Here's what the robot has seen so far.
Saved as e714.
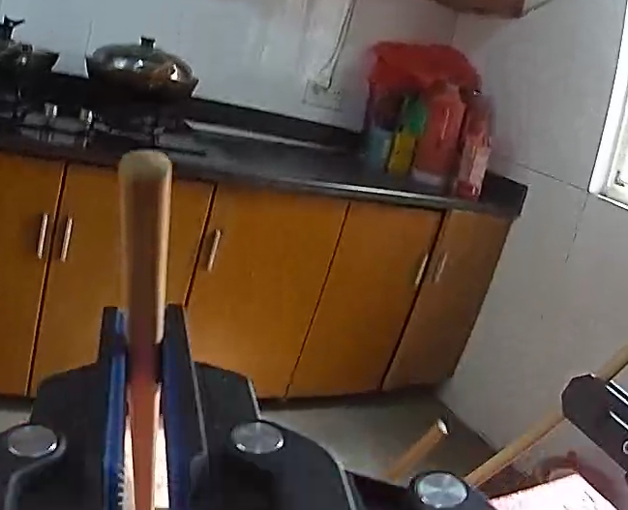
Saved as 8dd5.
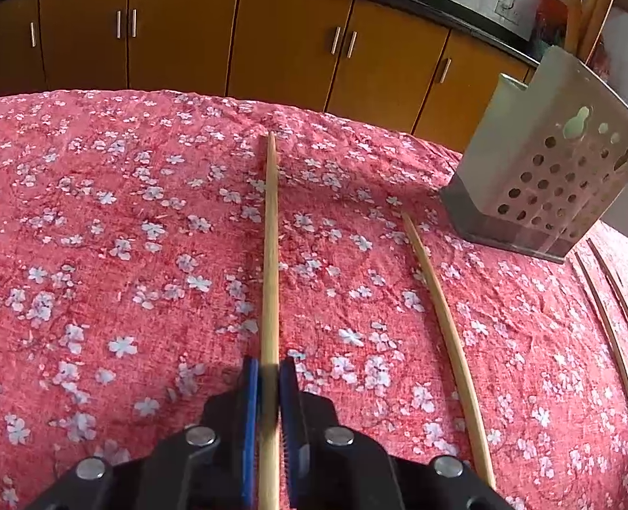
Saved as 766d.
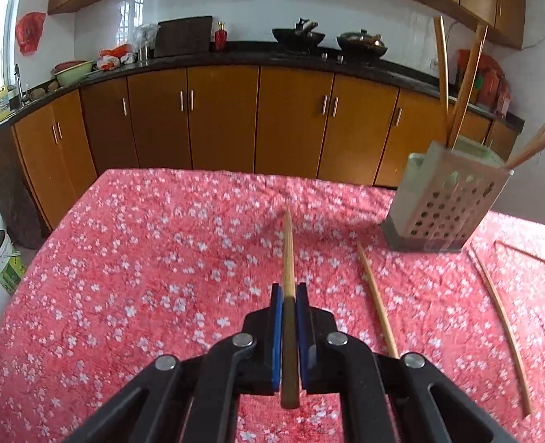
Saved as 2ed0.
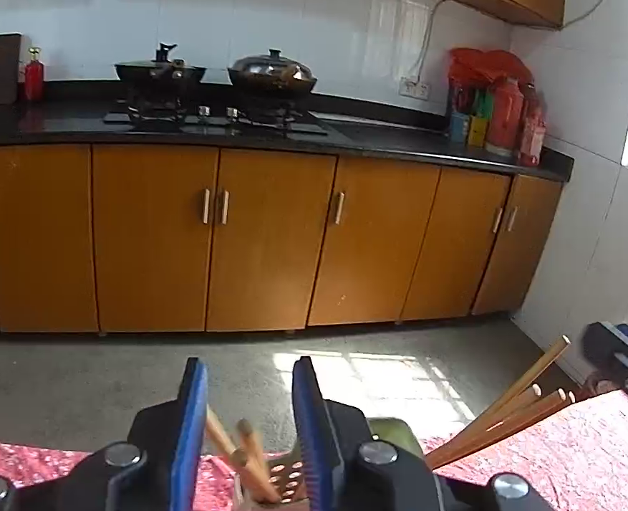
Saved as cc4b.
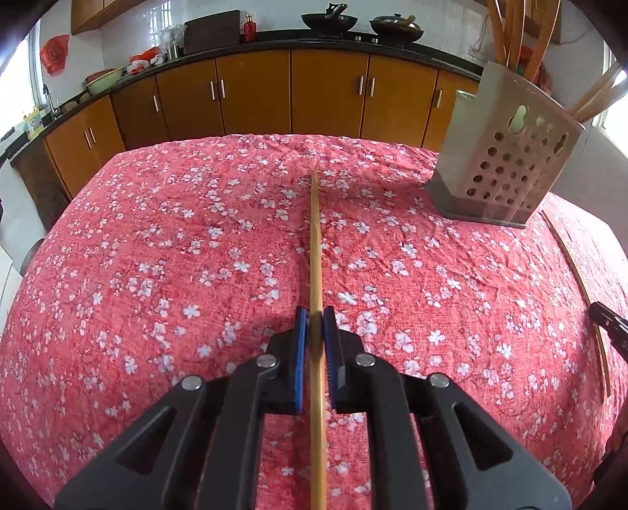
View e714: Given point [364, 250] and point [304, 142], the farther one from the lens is point [304, 142].
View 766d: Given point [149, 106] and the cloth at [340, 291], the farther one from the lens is point [149, 106].
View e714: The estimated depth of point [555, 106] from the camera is 6.4 feet.
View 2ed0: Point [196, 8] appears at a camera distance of 4.9 feet.
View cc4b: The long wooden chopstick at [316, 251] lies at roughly 0.5 feet from the camera.
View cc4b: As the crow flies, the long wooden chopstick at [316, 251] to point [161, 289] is 0.3 feet.
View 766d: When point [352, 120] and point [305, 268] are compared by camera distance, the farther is point [352, 120].
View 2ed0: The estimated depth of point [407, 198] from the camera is 5.0 feet.
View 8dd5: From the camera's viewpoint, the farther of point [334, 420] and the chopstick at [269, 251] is the chopstick at [269, 251].
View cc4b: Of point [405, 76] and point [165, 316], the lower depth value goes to point [165, 316].
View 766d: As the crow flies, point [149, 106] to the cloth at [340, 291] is 4.6 feet.
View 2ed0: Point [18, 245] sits 3.7 feet from the camera.
